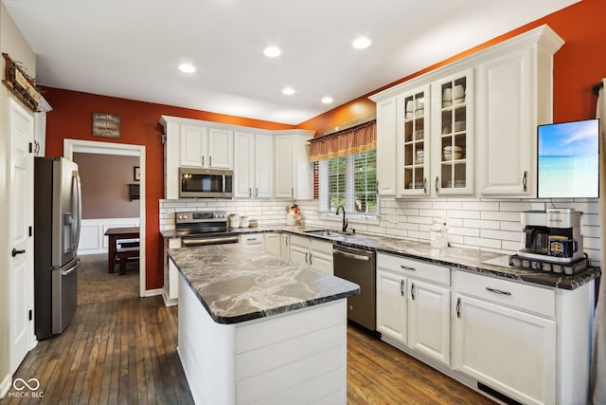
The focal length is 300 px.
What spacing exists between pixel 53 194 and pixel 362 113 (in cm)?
353

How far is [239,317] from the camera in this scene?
1.21 m

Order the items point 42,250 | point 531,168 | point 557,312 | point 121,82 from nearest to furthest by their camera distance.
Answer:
1. point 557,312
2. point 531,168
3. point 42,250
4. point 121,82

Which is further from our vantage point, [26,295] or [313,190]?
[313,190]

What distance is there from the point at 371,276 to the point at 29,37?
12.0 feet

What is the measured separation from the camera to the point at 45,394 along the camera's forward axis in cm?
214

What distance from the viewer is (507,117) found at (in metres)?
2.19

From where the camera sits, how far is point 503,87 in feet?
7.23

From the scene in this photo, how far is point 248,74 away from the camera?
333cm

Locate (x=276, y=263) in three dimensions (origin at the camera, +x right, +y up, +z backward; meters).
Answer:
(-0.19, -0.43, -2.15)

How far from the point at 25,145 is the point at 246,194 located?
104 inches

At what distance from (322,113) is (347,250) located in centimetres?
252

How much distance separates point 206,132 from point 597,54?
4.07 metres

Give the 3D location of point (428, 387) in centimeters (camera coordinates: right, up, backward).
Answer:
(91, -134, -221)

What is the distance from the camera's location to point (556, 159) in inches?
76.7

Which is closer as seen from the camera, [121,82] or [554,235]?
[554,235]

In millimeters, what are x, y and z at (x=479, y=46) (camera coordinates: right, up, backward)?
(1558, 1370, -2678)

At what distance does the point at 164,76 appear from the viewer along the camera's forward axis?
3373mm

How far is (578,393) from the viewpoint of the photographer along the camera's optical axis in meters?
1.80

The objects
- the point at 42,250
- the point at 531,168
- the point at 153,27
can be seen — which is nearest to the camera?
the point at 531,168

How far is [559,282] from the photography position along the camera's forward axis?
1.68 metres

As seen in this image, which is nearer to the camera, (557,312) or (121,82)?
(557,312)

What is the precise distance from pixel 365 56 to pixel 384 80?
0.66m
